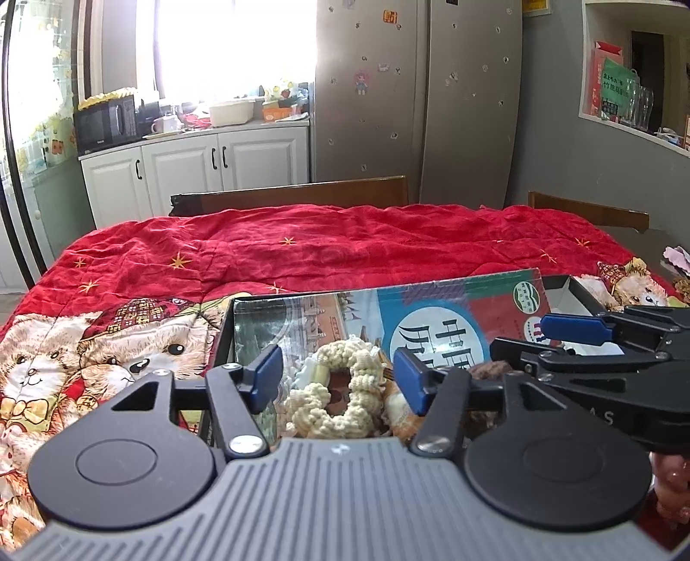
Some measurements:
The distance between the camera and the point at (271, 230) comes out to 401 millimeters.
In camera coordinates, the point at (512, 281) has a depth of 249 millimeters.
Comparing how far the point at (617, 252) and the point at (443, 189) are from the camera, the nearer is the point at (617, 252).
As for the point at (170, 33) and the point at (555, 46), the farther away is the point at (170, 33).
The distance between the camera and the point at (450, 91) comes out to 1092 millimeters.
